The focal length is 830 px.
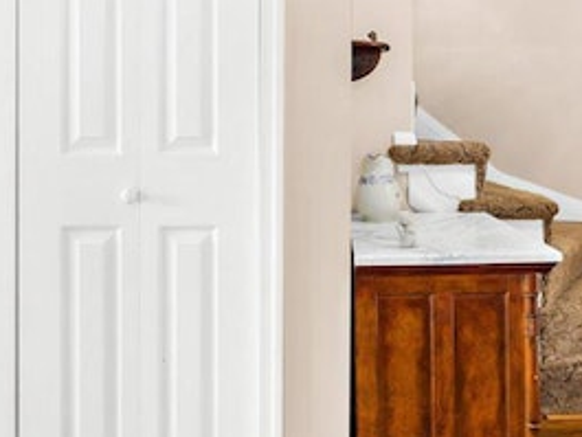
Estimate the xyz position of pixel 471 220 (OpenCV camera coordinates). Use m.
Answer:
(0.58, 0.01, 2.63)

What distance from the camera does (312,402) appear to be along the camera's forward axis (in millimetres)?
2109

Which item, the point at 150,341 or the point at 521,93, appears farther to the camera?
the point at 521,93

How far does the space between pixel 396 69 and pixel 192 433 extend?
1643 millimetres

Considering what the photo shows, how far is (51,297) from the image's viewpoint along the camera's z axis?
7.08ft

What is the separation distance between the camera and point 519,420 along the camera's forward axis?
210cm

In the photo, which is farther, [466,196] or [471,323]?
[466,196]

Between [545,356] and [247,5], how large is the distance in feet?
5.98

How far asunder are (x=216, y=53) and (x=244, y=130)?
8.1 inches

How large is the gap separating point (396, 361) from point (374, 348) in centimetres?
7

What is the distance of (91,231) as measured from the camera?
2.14 m

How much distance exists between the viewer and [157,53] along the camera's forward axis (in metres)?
2.08

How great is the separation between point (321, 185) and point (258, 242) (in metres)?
0.22

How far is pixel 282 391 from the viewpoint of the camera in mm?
2097

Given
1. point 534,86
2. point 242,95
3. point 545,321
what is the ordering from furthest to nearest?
point 534,86
point 545,321
point 242,95

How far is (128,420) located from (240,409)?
0.28 m

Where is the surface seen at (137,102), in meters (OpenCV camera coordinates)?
(-0.38, -0.30, 2.10)

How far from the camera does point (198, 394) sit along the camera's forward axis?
216 centimetres

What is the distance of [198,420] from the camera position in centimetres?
217

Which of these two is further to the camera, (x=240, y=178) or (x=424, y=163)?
(x=424, y=163)

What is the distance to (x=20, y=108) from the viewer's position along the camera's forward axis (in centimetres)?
212

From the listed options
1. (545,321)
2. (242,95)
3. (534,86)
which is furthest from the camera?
(534,86)

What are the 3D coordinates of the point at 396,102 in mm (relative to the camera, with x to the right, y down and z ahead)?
(419, -461, 3208)
